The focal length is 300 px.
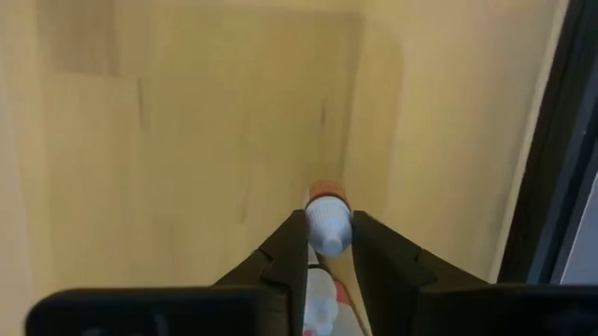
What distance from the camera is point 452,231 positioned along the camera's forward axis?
15.9cm

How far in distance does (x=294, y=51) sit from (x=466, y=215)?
0.394 feet

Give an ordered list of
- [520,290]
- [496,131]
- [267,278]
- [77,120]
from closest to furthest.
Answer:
[520,290] < [267,278] < [77,120] < [496,131]

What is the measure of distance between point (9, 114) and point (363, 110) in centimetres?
15.1

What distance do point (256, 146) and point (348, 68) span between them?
0.05m

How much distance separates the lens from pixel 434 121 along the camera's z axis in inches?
5.71

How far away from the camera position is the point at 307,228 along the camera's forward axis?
0.317 feet

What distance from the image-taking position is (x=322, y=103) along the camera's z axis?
0.14 metres

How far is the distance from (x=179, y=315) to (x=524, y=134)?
0.18m

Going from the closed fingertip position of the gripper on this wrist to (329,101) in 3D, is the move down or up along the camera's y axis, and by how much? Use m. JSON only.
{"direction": "up", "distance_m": 0.049}

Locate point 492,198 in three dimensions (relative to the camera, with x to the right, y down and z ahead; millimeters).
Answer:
(101, 15, 157)

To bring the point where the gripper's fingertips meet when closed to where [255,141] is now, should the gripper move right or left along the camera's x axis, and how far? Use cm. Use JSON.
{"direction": "left", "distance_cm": 3.1}

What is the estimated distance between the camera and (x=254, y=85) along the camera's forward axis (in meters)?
0.13

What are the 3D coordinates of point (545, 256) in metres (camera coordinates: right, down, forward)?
(0.124, 0.044, 0.151)

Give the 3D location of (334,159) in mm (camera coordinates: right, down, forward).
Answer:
(17, -5, 144)

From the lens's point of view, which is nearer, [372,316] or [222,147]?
[372,316]

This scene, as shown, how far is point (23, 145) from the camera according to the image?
12.8 cm

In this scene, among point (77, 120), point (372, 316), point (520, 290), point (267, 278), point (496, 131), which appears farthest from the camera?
point (496, 131)

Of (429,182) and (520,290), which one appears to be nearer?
(520,290)

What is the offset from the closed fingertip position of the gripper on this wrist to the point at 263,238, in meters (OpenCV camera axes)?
(-0.029, 0.016, 0.040)

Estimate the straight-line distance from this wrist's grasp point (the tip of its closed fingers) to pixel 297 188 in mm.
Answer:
39

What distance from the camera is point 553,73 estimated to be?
145 mm

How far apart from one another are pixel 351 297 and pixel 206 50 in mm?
139

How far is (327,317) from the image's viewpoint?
11.6 cm

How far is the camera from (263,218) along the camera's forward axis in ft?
0.48

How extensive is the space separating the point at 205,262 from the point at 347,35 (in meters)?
0.12

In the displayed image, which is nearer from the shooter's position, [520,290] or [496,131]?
[520,290]
